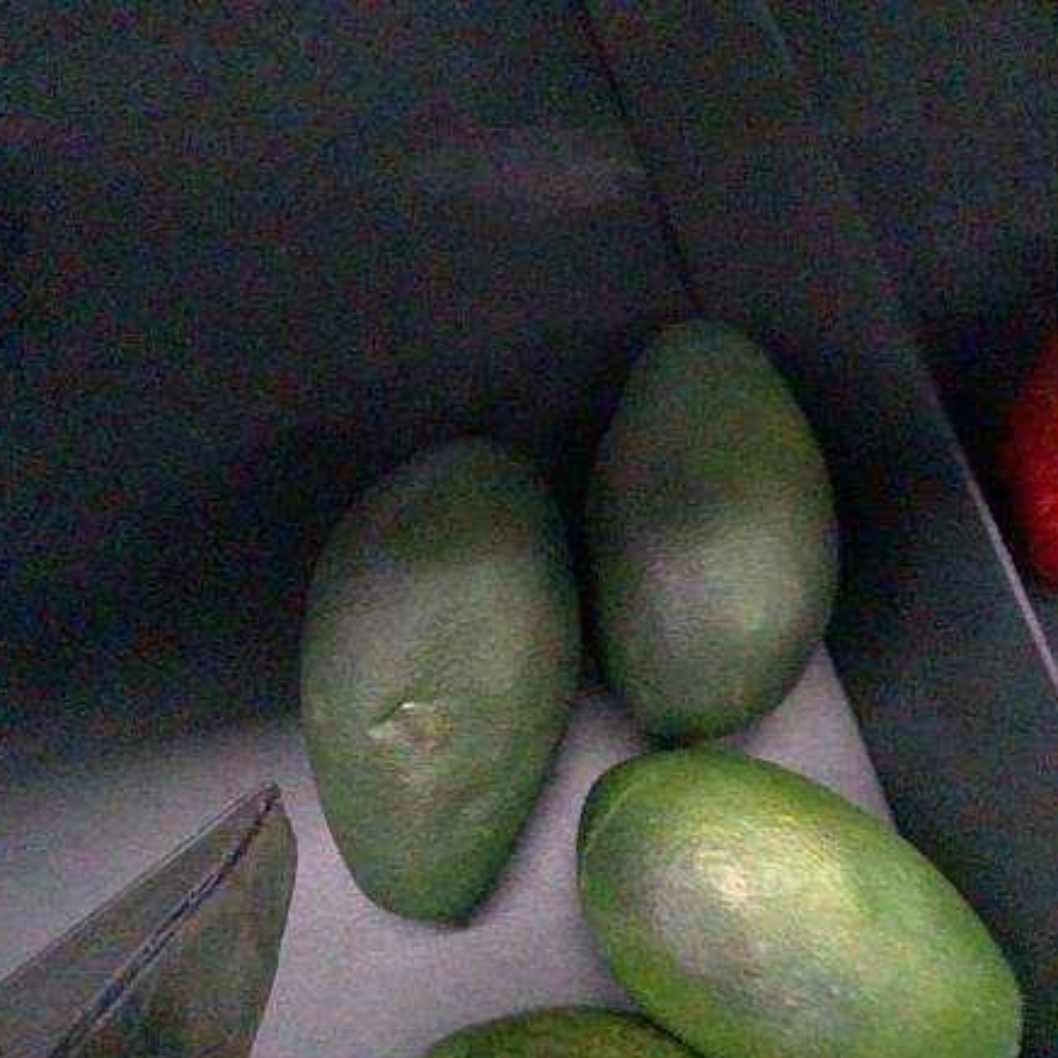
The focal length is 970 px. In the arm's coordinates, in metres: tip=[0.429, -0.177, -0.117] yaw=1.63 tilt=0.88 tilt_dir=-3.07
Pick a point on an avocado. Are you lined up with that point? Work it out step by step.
Avocado: at (439, 618)
Going straight down, the gripper lands at: (629, 868)
Gap right in the picture ≈ -0.037 m
Gap up in the picture ≈ 0.043 m
Picture right, in the arm's axes = (cos(yaw), sin(yaw)) = (cos(1.63), sin(1.63)) = (-0.059, 0.998)
Picture up, in the arm's axes = (-sin(yaw), cos(yaw)) = (-0.998, -0.059)
Move = gap right * picture right + gap up * picture up = -0.037 * (-0.059, 0.998) + 0.043 * (-0.998, -0.059) = (-0.041, -0.039) m
New position = tip + move = (0.429, -0.177) + (-0.041, -0.039) = (0.388, -0.216) m
Distance to move = sqrt((-0.041)^2 + (-0.039)^2) = 0.057 m
Lined up (within 0.02 m)? 0.057 >= 0.02, so no
